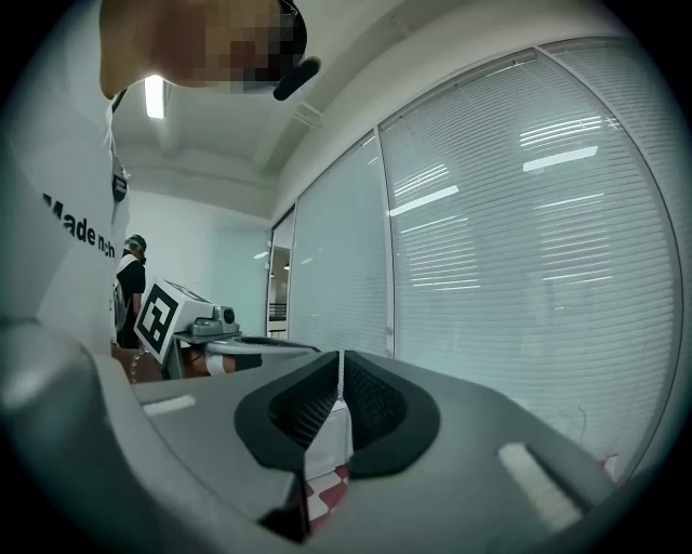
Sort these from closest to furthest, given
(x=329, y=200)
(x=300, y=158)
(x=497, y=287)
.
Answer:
(x=497, y=287), (x=329, y=200), (x=300, y=158)

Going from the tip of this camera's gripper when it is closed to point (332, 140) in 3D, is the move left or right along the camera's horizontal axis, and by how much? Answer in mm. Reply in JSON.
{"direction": "left", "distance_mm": 137}

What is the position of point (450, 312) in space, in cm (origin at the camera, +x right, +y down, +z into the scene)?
(39.7, 14.0, 55.7)

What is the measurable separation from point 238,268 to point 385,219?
8.096ft

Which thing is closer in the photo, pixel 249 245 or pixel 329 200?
pixel 329 200

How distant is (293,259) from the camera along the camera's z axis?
1.715 meters

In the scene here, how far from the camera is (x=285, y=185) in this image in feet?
7.557

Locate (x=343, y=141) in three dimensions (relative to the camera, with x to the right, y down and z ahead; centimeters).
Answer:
(-3.0, -120.9, 122.5)

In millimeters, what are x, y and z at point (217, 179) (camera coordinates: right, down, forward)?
(-2270, -1704, 2185)

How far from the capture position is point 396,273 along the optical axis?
29.77 inches

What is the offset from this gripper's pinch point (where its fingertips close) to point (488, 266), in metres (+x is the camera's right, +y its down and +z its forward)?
(0.510, -0.085, 0.366)

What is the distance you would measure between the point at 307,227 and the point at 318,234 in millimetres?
256

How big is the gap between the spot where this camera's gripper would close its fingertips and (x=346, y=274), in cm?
91.3

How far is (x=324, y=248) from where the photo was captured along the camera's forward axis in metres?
1.243

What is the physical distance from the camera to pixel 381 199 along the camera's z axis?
860mm

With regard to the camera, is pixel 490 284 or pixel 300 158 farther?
pixel 300 158

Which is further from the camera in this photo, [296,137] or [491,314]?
[296,137]

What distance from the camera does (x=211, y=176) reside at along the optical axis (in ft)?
6.960

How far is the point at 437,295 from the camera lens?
1.975 ft

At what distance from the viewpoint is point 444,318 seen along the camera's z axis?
0.569m

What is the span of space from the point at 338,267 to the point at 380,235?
0.370m

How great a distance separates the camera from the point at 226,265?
2.240m

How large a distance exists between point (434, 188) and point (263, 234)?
8.811 ft

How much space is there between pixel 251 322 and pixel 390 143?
9.452ft

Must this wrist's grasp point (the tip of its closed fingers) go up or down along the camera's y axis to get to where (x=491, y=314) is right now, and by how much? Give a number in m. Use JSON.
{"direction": "down", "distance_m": 0.081}

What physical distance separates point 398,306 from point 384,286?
124mm

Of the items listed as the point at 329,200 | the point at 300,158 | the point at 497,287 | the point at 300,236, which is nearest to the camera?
the point at 497,287
